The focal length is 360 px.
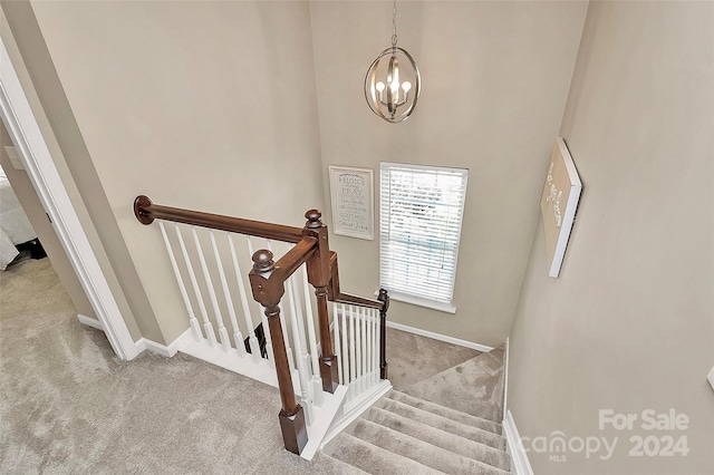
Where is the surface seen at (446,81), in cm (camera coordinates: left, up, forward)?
(-76, 132, 304)

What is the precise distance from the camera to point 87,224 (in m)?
1.84

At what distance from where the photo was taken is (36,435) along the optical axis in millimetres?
1728

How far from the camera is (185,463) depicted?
1.61 m

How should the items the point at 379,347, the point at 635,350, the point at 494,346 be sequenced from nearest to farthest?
the point at 635,350 → the point at 379,347 → the point at 494,346

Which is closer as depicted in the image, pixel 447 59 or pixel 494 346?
pixel 447 59

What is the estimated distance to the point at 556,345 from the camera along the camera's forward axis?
186cm

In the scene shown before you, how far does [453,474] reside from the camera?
2041mm

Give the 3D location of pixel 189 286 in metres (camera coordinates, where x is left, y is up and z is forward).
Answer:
(1.05, -0.30, 2.24)

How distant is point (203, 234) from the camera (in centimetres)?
236

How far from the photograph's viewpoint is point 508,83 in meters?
2.86

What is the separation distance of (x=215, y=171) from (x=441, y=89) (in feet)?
6.52

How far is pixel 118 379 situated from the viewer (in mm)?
2021

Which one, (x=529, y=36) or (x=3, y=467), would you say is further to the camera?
(x=529, y=36)

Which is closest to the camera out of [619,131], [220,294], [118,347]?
[619,131]

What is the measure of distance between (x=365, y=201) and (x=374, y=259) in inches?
29.8

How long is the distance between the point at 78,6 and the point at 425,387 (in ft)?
12.5

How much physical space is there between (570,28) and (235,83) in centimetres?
240

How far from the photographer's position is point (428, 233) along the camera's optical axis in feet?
12.5

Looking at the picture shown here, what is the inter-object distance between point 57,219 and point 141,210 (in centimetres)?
36

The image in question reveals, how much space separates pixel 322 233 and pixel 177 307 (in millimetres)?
1256

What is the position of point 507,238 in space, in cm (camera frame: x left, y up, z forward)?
(-144, -1, 345)
